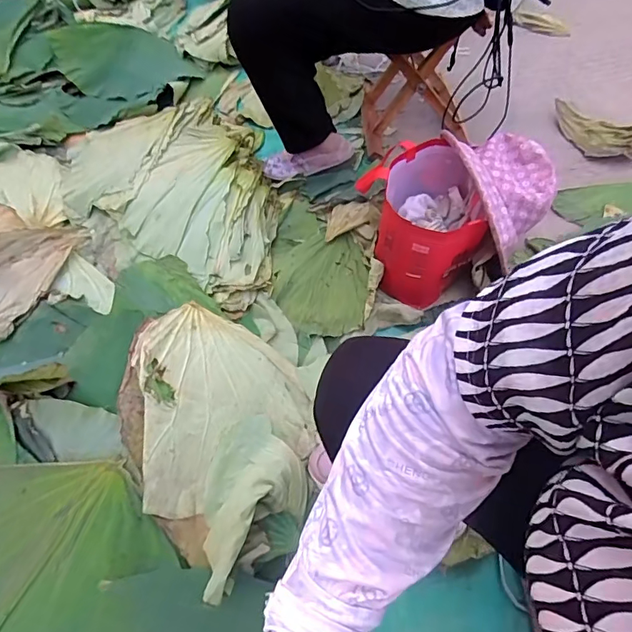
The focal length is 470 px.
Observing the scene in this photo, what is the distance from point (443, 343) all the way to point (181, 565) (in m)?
0.513

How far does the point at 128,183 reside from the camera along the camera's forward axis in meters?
1.072

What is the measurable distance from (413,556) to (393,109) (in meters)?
1.091

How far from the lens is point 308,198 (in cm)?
110.9

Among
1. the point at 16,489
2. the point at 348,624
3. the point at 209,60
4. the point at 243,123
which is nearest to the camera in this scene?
the point at 348,624

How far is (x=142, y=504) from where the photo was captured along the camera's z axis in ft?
2.057

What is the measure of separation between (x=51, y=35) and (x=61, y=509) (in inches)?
54.60

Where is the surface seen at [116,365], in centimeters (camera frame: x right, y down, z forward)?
(-27.6, 6.7, 66.9)

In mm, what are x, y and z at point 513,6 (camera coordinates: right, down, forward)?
(644, -1008, 1458)

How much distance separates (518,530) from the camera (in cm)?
36.5

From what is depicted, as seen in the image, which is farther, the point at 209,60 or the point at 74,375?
the point at 209,60

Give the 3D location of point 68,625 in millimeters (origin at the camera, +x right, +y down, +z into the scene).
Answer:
(-296, 372, 600)

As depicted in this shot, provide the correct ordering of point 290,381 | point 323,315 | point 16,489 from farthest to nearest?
point 323,315
point 290,381
point 16,489

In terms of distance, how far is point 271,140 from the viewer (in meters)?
1.230

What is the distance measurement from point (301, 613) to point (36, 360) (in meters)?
0.697

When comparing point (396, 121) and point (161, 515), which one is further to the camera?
point (396, 121)

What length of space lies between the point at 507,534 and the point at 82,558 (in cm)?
51.8

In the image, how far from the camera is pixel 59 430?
62.3cm

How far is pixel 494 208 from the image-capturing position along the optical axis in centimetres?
77.3

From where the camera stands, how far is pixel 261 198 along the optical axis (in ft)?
3.314

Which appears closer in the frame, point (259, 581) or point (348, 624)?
point (348, 624)

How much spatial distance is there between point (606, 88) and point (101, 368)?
1.394m

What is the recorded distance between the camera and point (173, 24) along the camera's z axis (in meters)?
1.661
